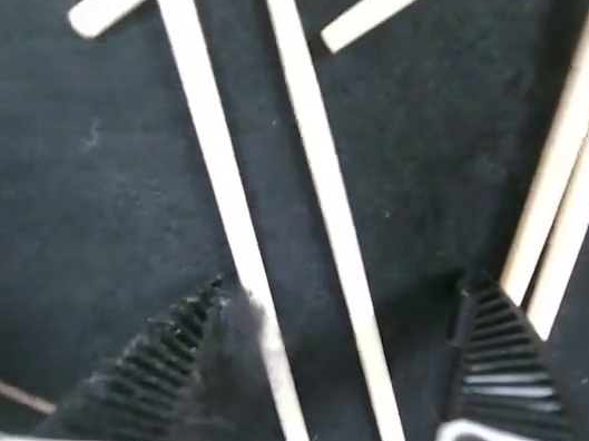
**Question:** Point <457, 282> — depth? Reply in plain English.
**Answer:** About 118 millimetres.

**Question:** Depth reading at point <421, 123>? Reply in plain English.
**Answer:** The camera is 103 millimetres from point <421, 123>.

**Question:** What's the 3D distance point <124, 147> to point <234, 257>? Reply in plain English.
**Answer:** roughly 34 millimetres

